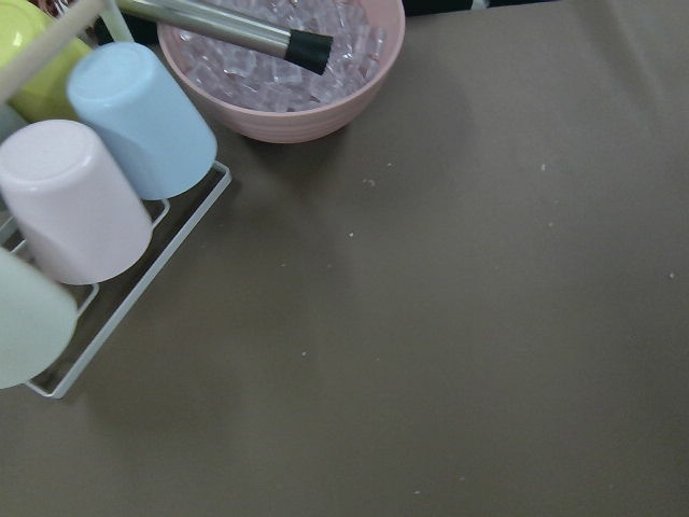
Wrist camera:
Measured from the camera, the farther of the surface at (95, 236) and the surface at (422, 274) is the surface at (422, 274).
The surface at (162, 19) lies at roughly 36.2 cm from the camera.
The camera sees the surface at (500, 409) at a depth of 39.2 cm.
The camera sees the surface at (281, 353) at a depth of 40.1 cm.
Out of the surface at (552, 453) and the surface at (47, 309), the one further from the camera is the surface at (552, 453).
